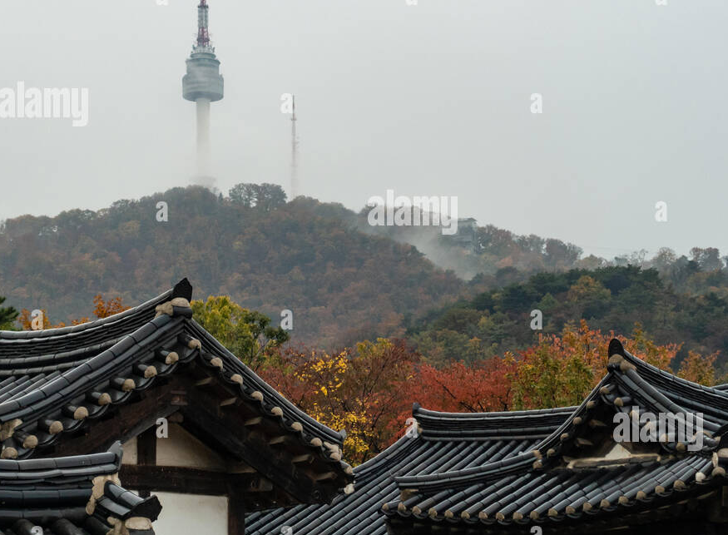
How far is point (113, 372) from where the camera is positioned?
456 inches

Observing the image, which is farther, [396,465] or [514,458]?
[396,465]

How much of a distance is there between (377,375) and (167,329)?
4113cm

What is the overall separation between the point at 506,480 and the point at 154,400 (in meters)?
6.47

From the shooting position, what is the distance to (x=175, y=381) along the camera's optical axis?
12.2 meters

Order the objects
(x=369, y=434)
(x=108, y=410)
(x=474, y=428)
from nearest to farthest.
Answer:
(x=108, y=410) < (x=474, y=428) < (x=369, y=434)

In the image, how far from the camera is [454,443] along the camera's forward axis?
20.9 m

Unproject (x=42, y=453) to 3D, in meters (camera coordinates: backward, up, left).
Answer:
(-10.92, -1.88, 3.25)

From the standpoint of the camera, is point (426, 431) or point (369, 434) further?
point (369, 434)

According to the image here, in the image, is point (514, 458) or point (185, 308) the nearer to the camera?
point (185, 308)

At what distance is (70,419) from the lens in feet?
36.5

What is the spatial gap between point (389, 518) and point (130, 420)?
5.45 metres

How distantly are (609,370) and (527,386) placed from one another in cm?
3198

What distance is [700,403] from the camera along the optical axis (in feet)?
53.6

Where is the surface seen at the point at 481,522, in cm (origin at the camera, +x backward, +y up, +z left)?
(-1507, -361, -167)

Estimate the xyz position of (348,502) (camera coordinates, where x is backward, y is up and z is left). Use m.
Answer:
(-19.63, -4.33, 0.29)

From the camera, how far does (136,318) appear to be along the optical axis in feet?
43.3

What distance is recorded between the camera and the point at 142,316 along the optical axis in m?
13.1

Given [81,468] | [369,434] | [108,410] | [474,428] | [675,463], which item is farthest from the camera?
[369,434]

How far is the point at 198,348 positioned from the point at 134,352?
69cm

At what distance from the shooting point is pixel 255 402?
12.5m

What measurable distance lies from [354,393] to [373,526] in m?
34.5

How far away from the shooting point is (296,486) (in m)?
13.3
